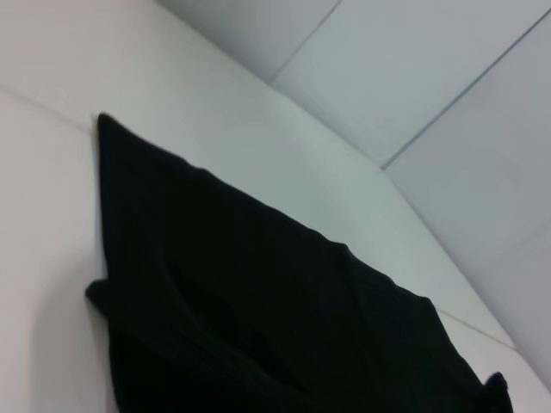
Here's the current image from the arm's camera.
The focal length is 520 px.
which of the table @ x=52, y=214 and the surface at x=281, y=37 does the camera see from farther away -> the surface at x=281, y=37
